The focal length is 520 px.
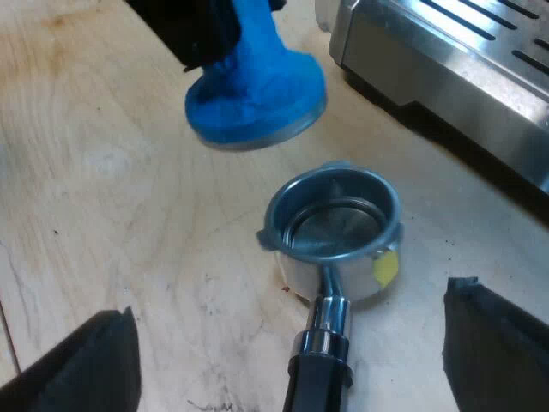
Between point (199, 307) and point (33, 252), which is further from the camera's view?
point (33, 252)

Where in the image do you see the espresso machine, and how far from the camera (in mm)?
(446, 77), 266 mm

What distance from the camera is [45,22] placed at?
1.440 feet

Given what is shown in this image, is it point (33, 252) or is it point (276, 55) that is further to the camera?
point (33, 252)

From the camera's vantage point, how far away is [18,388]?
0.074 meters

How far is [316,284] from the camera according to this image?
0.220 meters

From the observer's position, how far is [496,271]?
247 millimetres

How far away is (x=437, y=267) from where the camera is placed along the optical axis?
0.251 metres

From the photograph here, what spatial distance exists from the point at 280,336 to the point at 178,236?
82 mm

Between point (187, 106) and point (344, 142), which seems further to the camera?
point (344, 142)

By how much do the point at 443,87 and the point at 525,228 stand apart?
0.268 ft

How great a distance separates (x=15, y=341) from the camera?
0.249 meters

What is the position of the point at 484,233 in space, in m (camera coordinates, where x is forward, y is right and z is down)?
(0.261, 0.100, 0.009)

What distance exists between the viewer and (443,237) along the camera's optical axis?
0.262 metres

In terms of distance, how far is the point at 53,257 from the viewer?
27.9cm

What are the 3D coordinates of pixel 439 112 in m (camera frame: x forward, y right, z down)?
(0.279, 0.083, -0.054)

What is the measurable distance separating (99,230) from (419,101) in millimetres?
189

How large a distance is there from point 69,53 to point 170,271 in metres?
0.232
